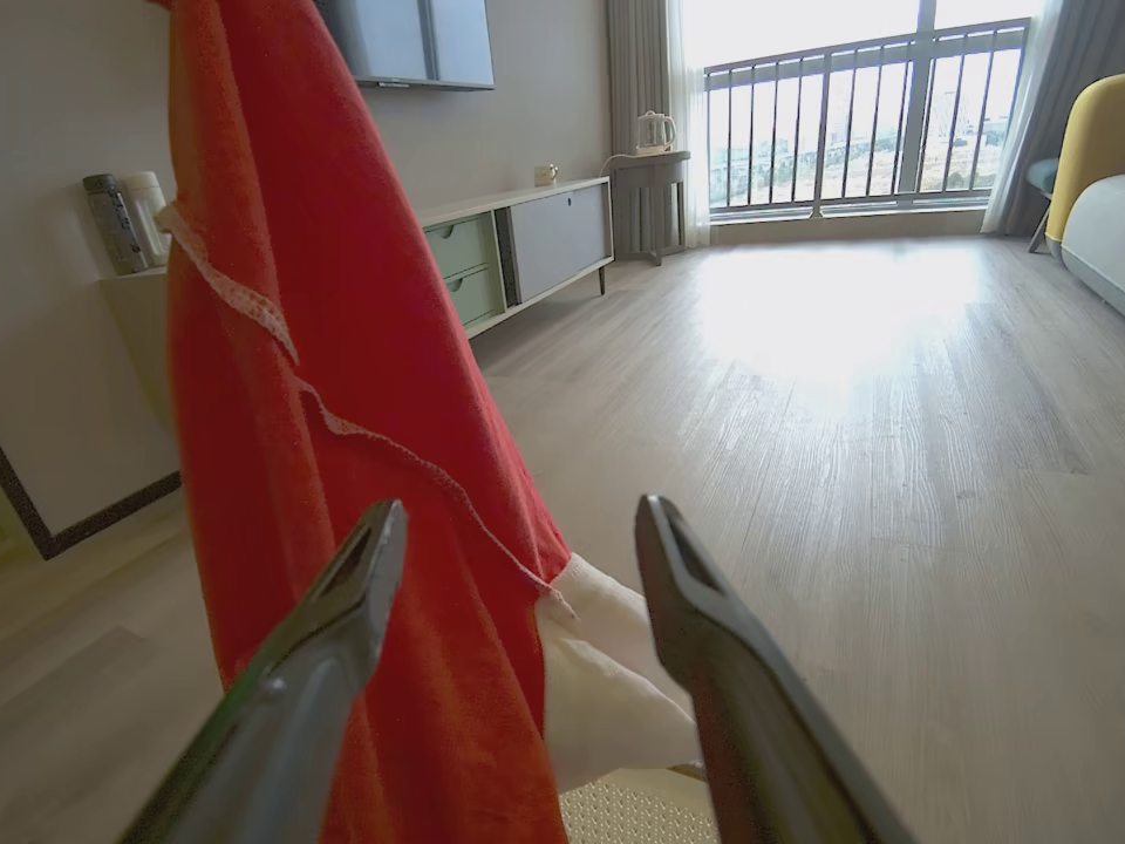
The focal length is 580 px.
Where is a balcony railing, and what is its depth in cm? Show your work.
Position in the image: (883, 138)
Opposite edges: (865, 41), (875, 207)
Apparent size = √((875 − 865)² + (207 − 41)²) = 166 px
Actual size ≈ 80.2 cm
Depth = focal length × actual size ÷ apparent size = 580 × 80.2 ÷ 166 = 280.2 cm
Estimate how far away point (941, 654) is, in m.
0.693
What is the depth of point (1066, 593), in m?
0.741
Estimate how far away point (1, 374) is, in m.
1.103
